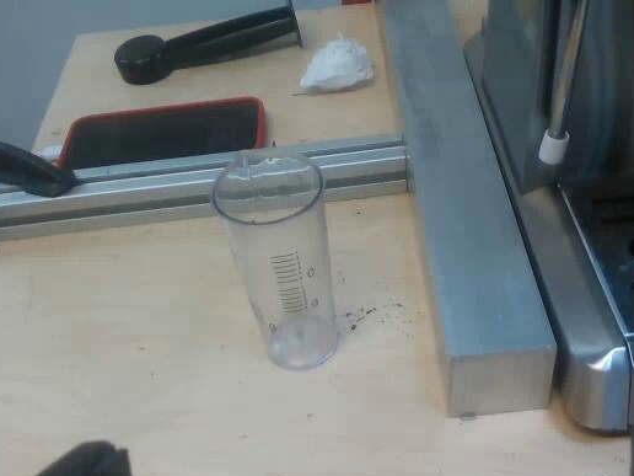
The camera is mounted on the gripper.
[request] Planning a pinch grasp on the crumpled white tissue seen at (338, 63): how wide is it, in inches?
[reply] 2.1 in
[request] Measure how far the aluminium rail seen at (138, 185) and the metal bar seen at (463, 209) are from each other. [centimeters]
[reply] 21.9 cm
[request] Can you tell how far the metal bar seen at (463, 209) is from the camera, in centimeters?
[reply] 41.1 cm
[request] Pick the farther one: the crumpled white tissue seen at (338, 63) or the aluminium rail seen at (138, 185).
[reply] the crumpled white tissue
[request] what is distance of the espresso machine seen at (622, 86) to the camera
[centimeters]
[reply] 37.1 cm
